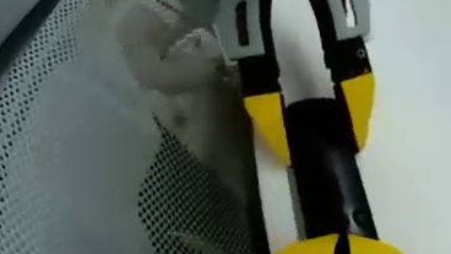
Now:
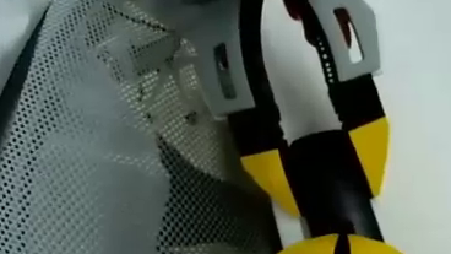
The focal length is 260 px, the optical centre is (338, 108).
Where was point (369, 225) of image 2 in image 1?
[348, 169]
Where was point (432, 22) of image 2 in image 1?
[418, 23]
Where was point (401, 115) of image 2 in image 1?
[383, 91]
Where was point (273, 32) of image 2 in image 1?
[278, 12]
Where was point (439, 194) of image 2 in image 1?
[415, 160]
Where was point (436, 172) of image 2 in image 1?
[413, 140]
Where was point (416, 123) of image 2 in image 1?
[396, 98]
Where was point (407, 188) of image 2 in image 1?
[385, 151]
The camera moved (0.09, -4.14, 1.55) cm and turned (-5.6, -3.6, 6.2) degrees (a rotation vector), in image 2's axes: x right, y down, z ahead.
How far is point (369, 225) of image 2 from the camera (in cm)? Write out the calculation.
In image 1: (348, 169)
Lens distortion: too large to triangulate
Depth by eye: about 12.2 cm
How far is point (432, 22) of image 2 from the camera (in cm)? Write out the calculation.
In image 1: (418, 23)
Lens distortion: too large to triangulate
Depth by eye: about 21.9 cm
